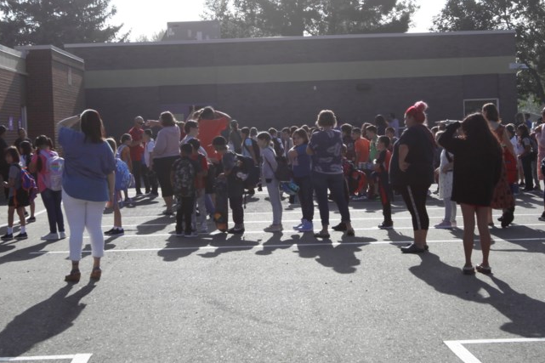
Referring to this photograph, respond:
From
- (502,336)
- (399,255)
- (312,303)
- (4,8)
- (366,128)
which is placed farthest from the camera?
(4,8)

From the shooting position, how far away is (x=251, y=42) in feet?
115

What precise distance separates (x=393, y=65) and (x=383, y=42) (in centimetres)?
114

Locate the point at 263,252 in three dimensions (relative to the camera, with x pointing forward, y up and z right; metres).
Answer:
(10.59, -0.98, -0.13)

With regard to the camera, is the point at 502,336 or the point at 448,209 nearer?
the point at 502,336

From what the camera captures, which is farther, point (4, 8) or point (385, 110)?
point (4, 8)

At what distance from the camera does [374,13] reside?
170 feet

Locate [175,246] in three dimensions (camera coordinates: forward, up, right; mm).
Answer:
(11294, -952, -1430)

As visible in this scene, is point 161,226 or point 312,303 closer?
point 312,303

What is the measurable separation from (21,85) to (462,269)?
1933 cm

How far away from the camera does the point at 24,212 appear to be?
12.5 metres

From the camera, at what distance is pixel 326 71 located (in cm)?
3498

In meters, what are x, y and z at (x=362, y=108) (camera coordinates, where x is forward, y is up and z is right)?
(34.85, 3.35, 4.13)

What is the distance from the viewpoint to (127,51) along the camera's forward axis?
115 ft

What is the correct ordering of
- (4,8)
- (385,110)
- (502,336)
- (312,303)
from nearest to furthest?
1. (502,336)
2. (312,303)
3. (385,110)
4. (4,8)

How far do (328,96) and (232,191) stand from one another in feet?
75.7

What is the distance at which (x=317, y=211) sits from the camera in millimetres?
16578

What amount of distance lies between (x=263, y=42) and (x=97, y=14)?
27.0 m

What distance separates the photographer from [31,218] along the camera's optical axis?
48.7ft

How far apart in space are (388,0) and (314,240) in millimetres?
42617

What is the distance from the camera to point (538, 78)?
181 feet

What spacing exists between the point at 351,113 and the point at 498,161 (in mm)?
26454

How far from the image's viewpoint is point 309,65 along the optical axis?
3501 centimetres
